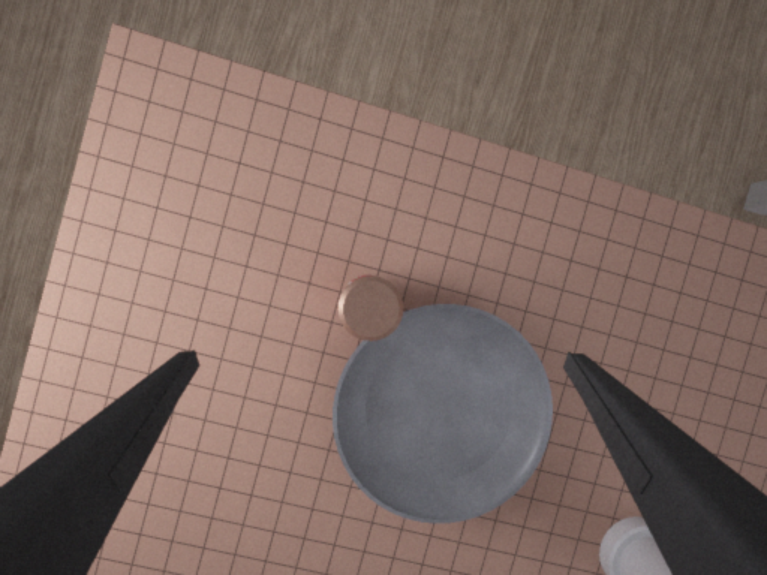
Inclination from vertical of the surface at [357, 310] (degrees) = 90
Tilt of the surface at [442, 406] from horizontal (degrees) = 0
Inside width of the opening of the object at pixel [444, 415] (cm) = 24
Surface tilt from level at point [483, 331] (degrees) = 28
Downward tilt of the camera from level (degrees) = 85
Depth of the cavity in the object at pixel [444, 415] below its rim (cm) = 2
